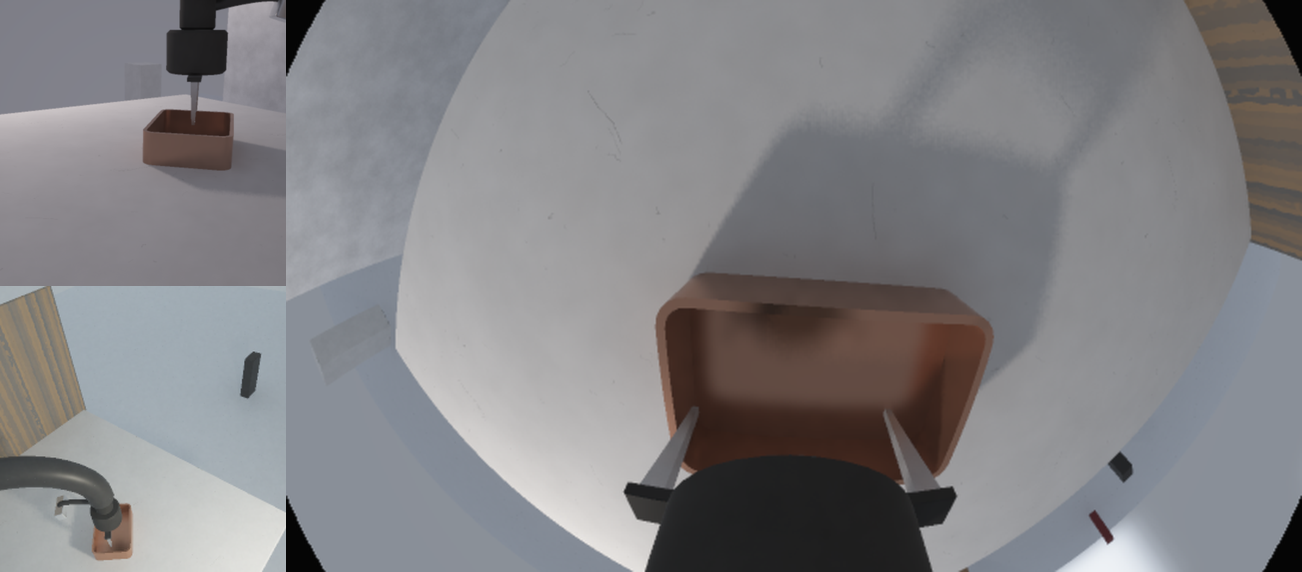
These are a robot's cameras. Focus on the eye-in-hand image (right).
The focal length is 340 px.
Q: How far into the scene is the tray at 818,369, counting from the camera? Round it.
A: roughly 20 centimetres
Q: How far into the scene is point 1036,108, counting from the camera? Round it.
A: roughly 15 centimetres
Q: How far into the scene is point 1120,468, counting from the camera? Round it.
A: roughly 98 centimetres
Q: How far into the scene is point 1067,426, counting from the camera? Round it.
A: roughly 22 centimetres
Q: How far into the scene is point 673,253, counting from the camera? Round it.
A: roughly 18 centimetres
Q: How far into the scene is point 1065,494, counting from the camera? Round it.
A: roughly 26 centimetres
